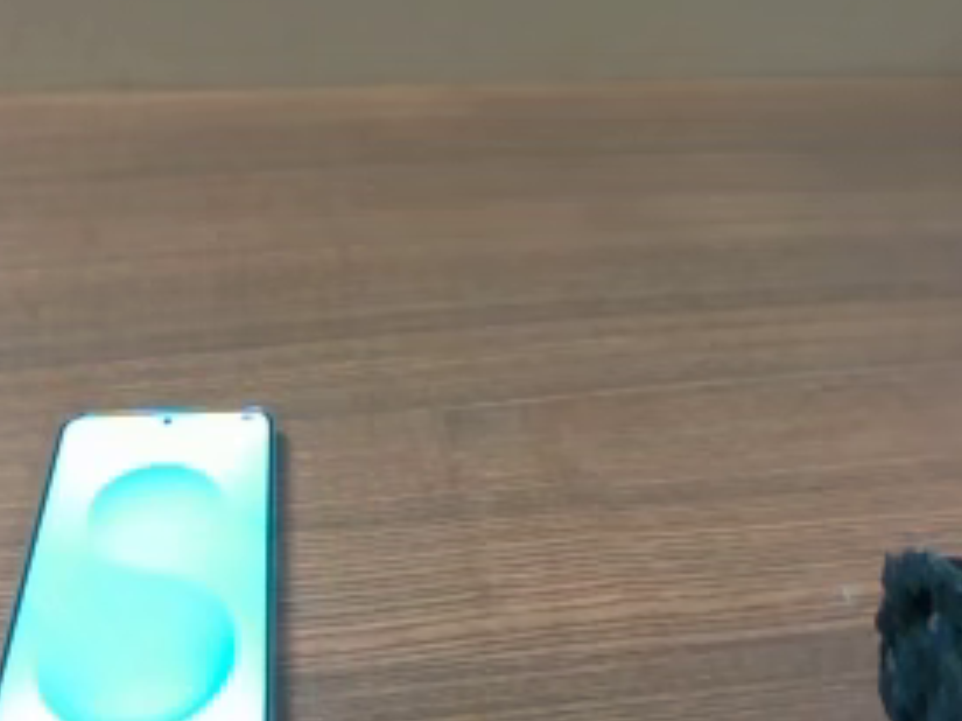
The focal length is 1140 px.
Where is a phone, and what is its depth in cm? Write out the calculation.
Location: (131, 712)
Edges: (12, 621), (271, 621)
Span in pixels = 271 − 12 = 259 px
Physical span ≈ 6.9 cm
Depth = focal length × physical span ÷ span in pixels = 1140 × 6.9 ÷ 259 = 30.4 cm
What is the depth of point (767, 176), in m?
0.55
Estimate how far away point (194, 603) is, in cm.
30.7
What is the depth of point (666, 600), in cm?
31.9
